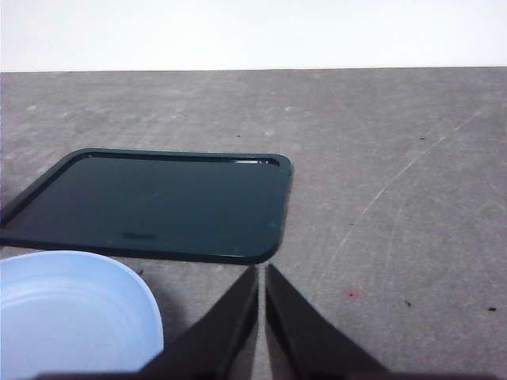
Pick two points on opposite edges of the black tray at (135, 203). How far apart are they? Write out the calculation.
Physical span ≈ 26.5 cm
Opposite edges: (19, 194), (284, 210)
Apparent span = √((284 - 19)² + (210 - 194)²) = 265 px
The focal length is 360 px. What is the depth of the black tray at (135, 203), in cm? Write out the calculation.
Distance from the camera = focal length × physical span / apparent span = 360 × 26.5 / 265 = 36.0 cm
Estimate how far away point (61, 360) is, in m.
0.222
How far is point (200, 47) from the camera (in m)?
0.698
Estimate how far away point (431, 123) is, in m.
0.469
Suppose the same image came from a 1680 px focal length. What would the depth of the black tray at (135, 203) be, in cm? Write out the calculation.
Distance from the camera = focal length × physical span / apparent span = 1680 × 26.5 / 265 = 168.0 cm
